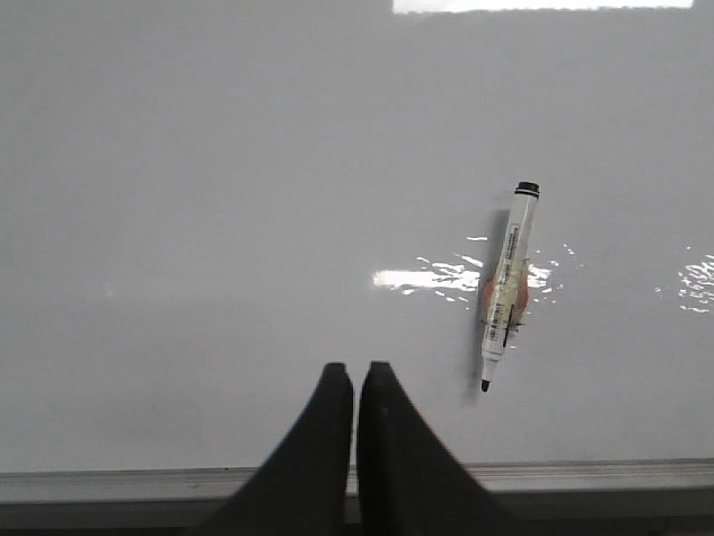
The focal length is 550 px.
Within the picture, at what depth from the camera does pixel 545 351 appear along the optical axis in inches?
14.88

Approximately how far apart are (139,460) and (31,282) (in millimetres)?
137

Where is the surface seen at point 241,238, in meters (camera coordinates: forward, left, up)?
(0.378, 0.078, 0.020)

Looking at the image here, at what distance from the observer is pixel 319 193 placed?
1.254ft

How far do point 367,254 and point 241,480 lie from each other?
167 millimetres

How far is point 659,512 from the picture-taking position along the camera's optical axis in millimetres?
432

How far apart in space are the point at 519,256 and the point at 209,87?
0.24 m

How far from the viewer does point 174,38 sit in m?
0.39

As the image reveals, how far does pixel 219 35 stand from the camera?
38.8cm

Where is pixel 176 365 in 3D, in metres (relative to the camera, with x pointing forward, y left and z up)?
(0.370, 0.119, -0.064)

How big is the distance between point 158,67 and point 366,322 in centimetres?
22.8

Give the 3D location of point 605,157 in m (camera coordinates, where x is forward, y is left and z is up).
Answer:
(0.389, -0.174, 0.077)

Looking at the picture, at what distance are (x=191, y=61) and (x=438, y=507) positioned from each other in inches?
15.09

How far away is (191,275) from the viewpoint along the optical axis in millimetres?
375

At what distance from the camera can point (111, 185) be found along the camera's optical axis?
378mm

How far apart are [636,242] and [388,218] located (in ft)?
0.56

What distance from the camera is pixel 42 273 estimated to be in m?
0.37

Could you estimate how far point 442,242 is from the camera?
0.38 meters
